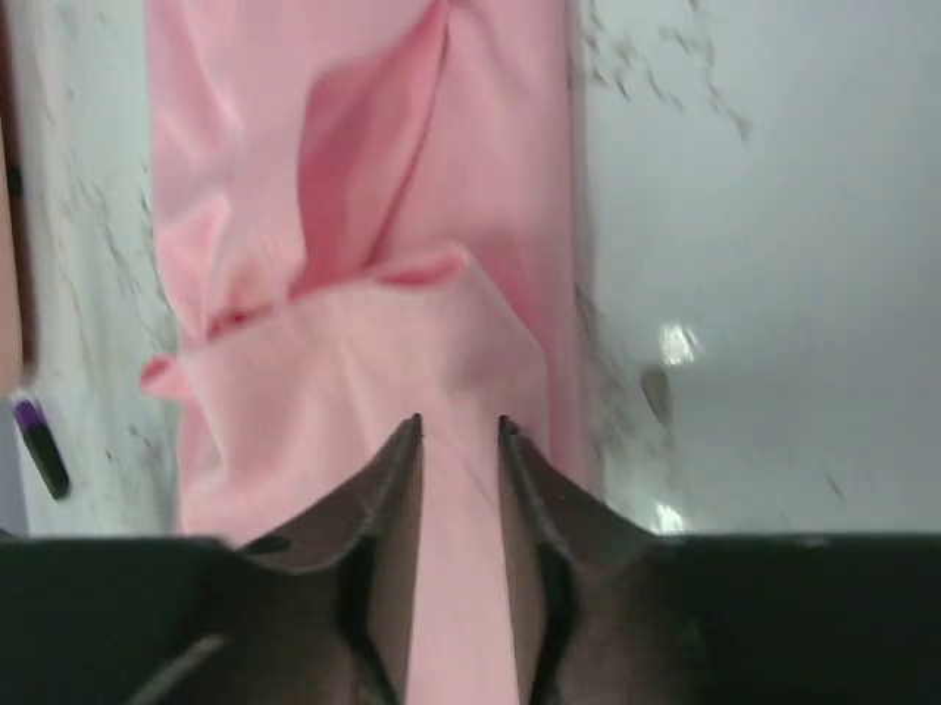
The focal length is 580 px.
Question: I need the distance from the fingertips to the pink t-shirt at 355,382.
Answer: 5.0 cm

